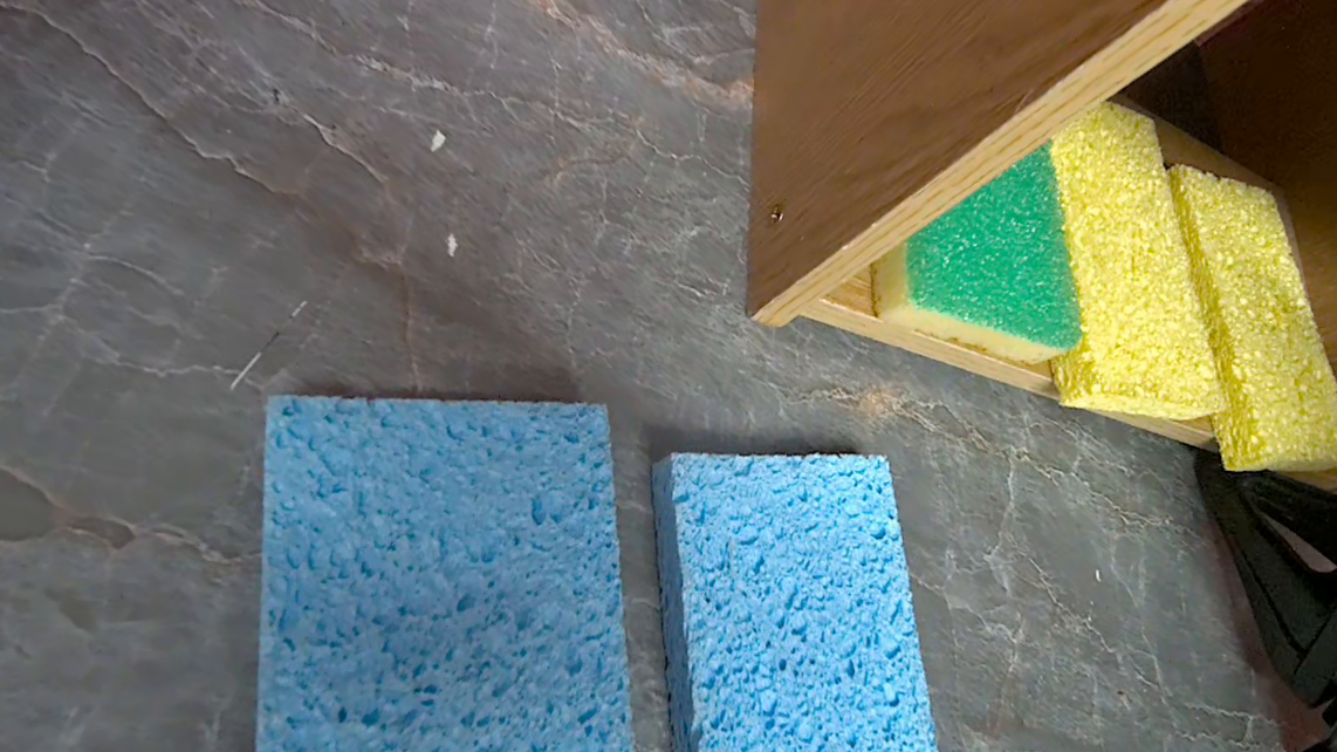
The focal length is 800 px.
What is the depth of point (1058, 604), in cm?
27.5
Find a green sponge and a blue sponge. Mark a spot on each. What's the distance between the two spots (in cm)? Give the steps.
Green sponge: pixel (979, 282), depth ≈ 24.4 cm
Blue sponge: pixel (440, 634), depth ≈ 16.4 cm
Gap in the image plane ≈ 16.1 cm
Depth gap = 24.4 - 16.4 = 8.0 cm
Total distance = sqrt(gap in the image plane^2 + depth gap^2) = sqrt(16.1^2 + 8.0^2) = 18.0 cm
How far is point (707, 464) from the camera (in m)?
0.209
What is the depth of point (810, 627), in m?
0.209
